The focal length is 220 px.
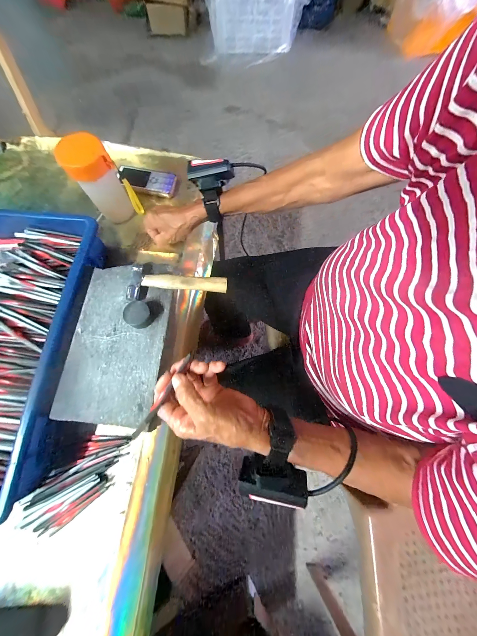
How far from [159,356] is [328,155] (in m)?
0.351

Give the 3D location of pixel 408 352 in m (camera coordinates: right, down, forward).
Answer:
(0.140, 0.028, 0.184)

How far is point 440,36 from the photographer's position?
5.207ft

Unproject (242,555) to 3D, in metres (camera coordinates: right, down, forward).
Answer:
(0.014, 0.740, 0.693)

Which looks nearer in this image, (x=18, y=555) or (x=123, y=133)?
(x=18, y=555)

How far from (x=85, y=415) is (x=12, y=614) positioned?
0.766 feet

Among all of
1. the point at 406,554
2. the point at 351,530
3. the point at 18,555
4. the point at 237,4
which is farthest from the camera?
the point at 237,4

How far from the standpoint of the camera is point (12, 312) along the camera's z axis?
33.0 cm

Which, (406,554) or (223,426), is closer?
(223,426)

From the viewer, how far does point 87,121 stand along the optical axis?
4.307 ft

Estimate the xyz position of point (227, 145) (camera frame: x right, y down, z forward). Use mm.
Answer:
(-73, -1128, 1452)

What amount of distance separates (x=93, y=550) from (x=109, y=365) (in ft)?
0.781

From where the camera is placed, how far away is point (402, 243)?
202 mm

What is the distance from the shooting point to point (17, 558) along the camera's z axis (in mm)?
283

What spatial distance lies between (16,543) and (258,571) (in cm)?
72.0

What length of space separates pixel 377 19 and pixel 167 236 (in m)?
2.571

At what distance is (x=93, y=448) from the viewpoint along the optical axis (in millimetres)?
324

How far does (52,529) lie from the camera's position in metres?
0.296

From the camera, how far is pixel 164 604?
58.6cm

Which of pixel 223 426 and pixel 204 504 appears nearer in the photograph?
pixel 223 426

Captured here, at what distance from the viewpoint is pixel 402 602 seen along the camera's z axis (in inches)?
15.16

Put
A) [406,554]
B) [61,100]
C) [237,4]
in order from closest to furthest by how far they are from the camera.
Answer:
1. [406,554]
2. [61,100]
3. [237,4]

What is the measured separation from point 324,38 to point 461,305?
250.0 cm
